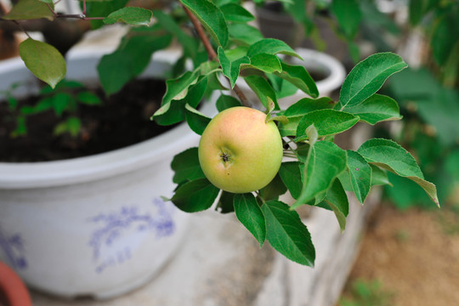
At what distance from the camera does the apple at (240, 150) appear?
47.7cm
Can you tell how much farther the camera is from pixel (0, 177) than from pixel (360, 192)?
21.7cm
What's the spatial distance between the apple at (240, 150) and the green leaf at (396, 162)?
12.4cm
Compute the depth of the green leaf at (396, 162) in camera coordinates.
48.2cm
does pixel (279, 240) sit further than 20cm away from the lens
yes
